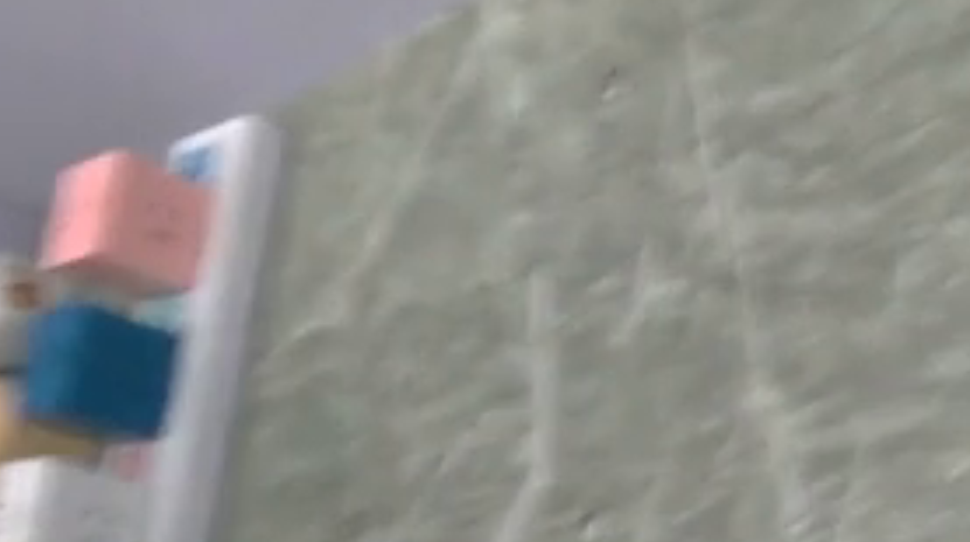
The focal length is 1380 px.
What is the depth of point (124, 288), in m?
0.75
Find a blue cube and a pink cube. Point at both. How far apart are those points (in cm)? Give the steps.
Blue cube: at (103, 372), depth: about 71.3 cm
Pink cube: at (124, 232), depth: about 71.5 cm
Difference in the image plane: about 7.4 cm
Depth difference = 71.5 - 71.3 = 0.2 cm
Total distance = sqrt(difference in the image plane^2 + depth difference^2) = sqrt(7.4^2 + 0.2^2) = 7.4 cm
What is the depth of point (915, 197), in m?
0.48
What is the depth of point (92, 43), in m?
0.76
